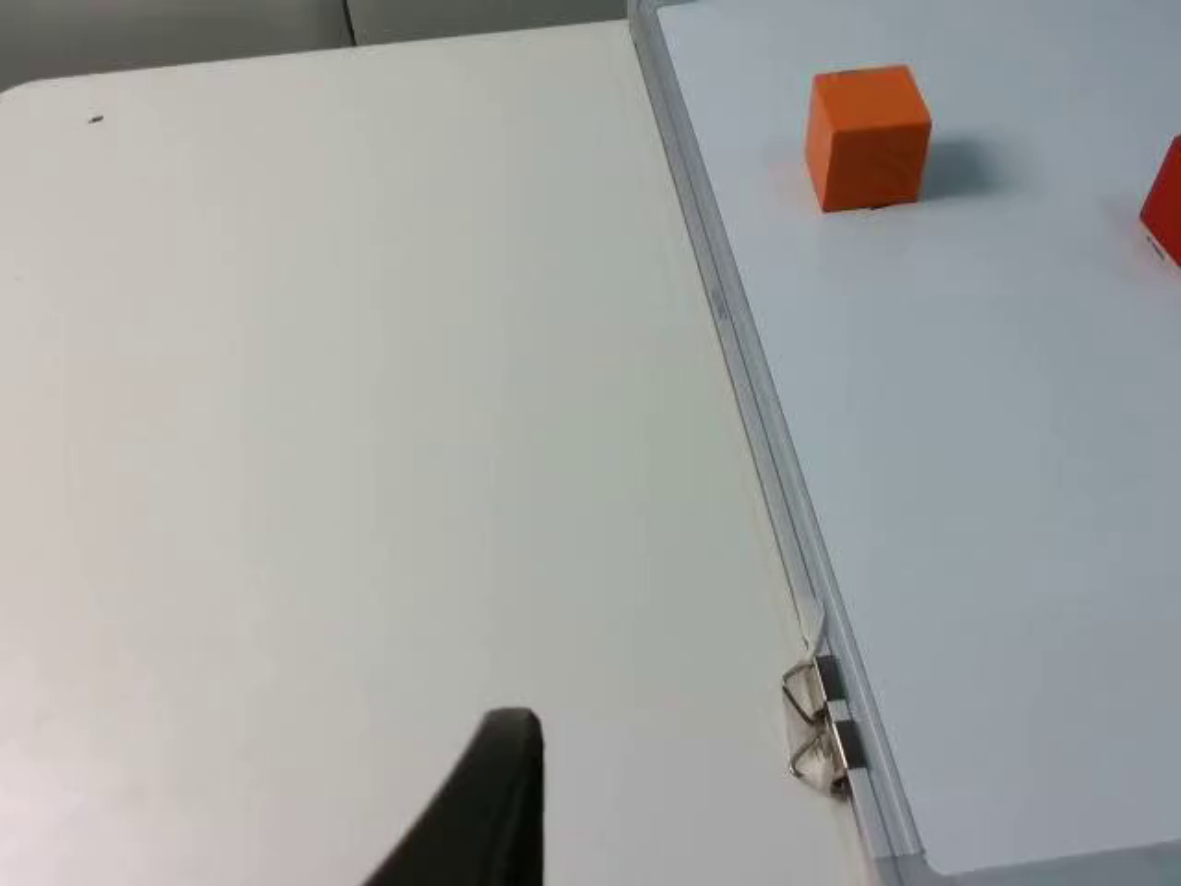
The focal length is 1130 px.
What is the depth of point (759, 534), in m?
0.476
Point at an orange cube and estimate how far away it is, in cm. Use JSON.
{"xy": [868, 137], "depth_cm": 55.6}
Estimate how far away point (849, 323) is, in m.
0.545
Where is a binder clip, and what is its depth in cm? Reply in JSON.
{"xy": [818, 724], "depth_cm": 41.8}
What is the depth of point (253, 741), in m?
0.430
